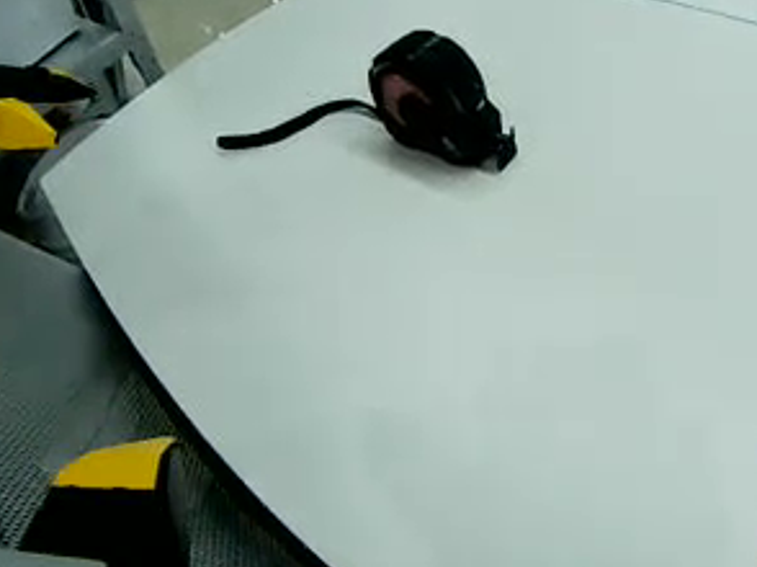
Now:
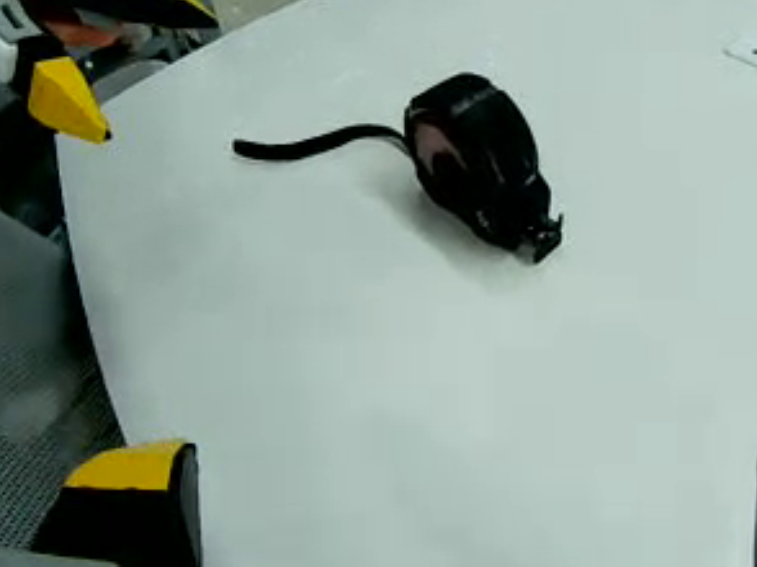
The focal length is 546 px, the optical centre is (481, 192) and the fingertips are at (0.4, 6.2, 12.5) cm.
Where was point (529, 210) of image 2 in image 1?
[485, 130]
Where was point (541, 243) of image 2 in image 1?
[501, 154]
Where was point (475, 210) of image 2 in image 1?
[441, 137]
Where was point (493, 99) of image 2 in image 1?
[441, 44]
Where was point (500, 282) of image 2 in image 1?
[472, 192]
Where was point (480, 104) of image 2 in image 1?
[431, 50]
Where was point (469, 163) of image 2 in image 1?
[432, 98]
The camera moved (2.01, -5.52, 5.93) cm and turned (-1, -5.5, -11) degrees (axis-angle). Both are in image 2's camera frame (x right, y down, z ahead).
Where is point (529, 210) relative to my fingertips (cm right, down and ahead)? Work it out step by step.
Match in image 1: (485, 130)
Lens distortion: small
Without the rotation = (485, 130) rotated by (1, 5.5, 11) degrees = (550, 127)
Shift in y = 127 - 210 = -83 px
Pixels from centre = 127 - 192 = -65 px
Depth = (focal length * move down - pixels from centre * move ahead) / shift = (546 * (-5.52) - (-65) * 5.93) / (-83) = (-3013.92 - (-385.45)) / (-83) = -2628.47 / (-83) = 31.7 cm
Right of the camera = (x - centre x) * depth / focal length = (529 - 481) * 31.7 / 546 = 2.8 cm
Down from the camera = (y - centre y) * depth / focal length = (210 - 192) * 31.7 / 546 = 1.0 cm
From the fingertips = (right, down, depth) - fingertips = (2.8, 1.0, 31.7) - (0.4, 6.2, 12.5) = (2.4, -5.2, 19.2) cm
Between the fingers? no
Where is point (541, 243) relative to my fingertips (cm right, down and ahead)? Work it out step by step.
Match in image 1: (501, 154)
Lens distortion: small
Without the rotation = (501, 154) rotated by (1, 5.5, 11) degrees = (561, 154)
Shift in y = 154 - 243 = -89 px
Pixels from centre = 154 - 192 = -38 px
Depth = (focal length * move down - pixels from centre * move ahead) / shift = (546 * (-5.52) - (-38) * 5.93) / (-89) = (-3013.92 - (-225.34)) / (-89) = -2788.58 / (-89) = 31.3 cm
Right of the camera = (x - centre x) * depth / focal length = (541 - 481) * 31.3 / 546 = 3.4 cm
Down from the camera = (y - centre y) * depth / focal length = (243 - 192) * 31.3 / 546 = 2.9 cm
From the fingertips = (right, down, depth) - fingertips = (3.4, 2.9, 31.3) - (0.4, 6.2, 12.5) = (3.0, -3.3, 18.8) cm
Between the fingers? no
